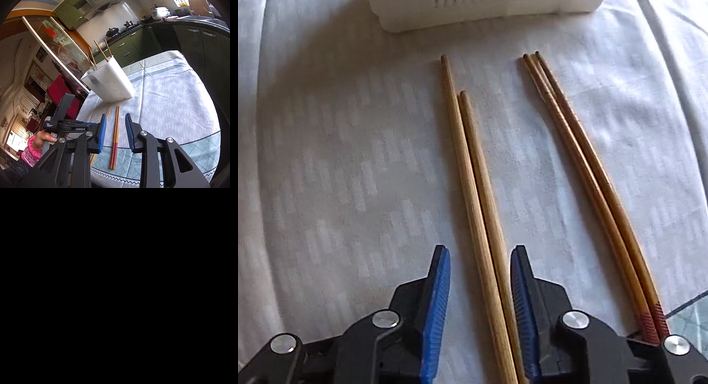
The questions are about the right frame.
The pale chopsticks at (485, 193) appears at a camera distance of 15 centimetres.
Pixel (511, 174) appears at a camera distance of 15 centimetres.
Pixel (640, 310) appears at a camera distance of 15 centimetres.
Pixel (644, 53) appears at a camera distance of 17 centimetres.
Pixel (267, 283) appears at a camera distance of 14 centimetres.
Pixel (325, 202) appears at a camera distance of 14 centimetres.
